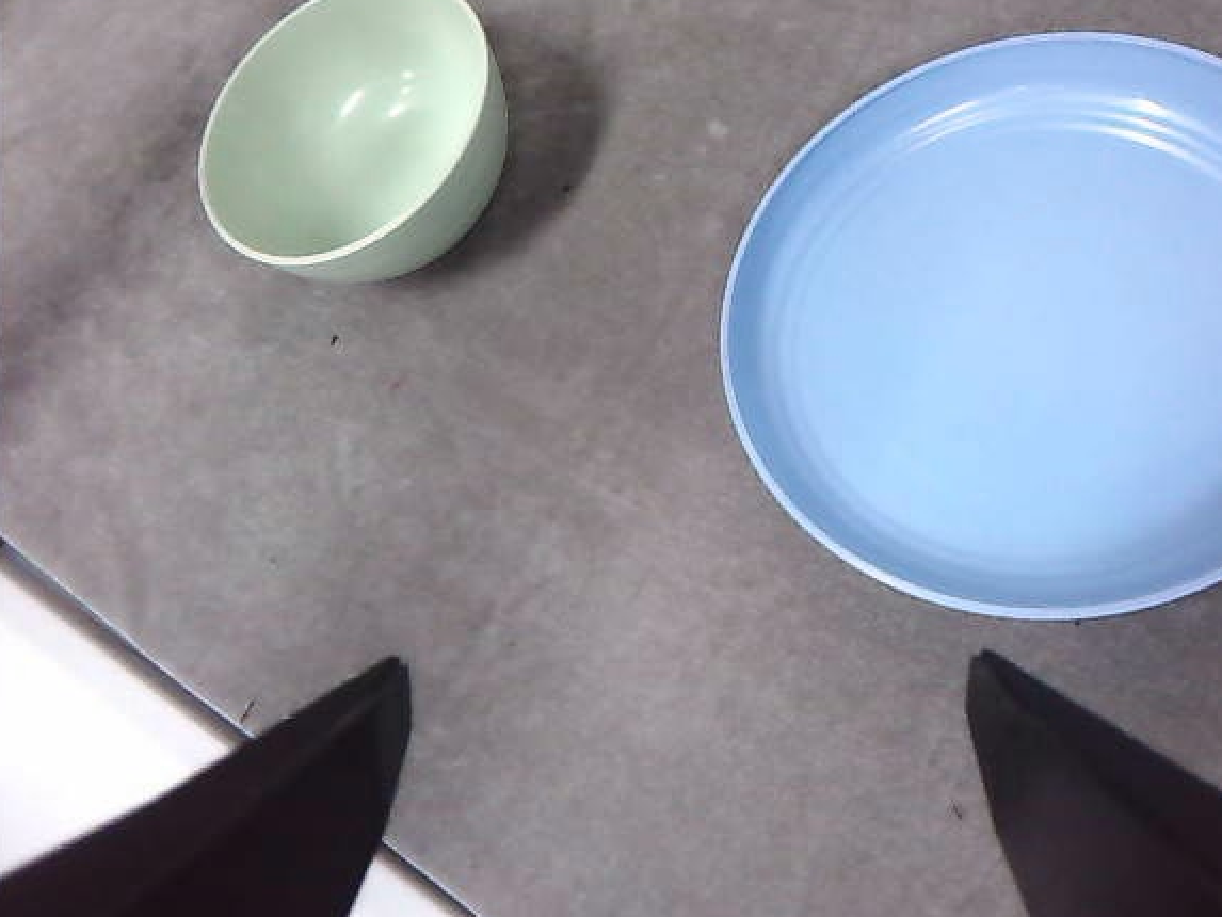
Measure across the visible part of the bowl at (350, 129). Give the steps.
Physical size: about 12.8 cm
Edges: (205, 129), (506, 129)
Apparent size = 506 - 205 = 301 px
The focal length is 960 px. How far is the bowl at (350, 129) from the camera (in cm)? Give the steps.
Distance = focal length * physical size / apparent size = 960 * 12.8 / 301 = 40.8 cm
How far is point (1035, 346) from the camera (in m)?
0.323
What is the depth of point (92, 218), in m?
0.502
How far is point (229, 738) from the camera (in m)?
0.374
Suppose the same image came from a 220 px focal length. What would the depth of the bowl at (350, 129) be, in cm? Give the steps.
Distance = focal length * physical size / apparent size = 220 * 12.8 / 301 = 9.4 cm
